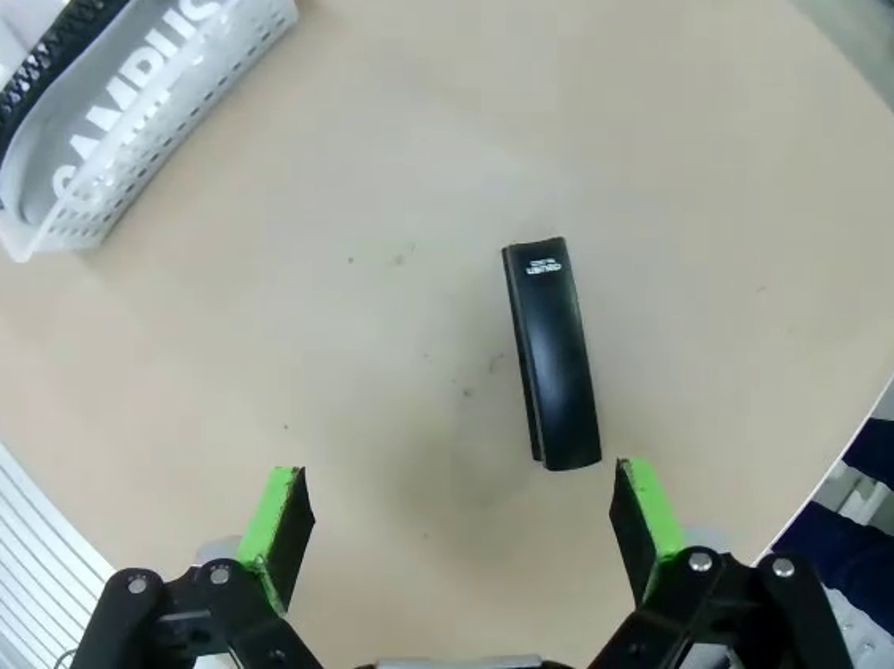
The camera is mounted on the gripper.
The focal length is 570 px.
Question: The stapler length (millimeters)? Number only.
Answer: 111

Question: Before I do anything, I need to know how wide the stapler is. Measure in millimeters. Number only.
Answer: 32

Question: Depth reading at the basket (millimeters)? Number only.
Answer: 273

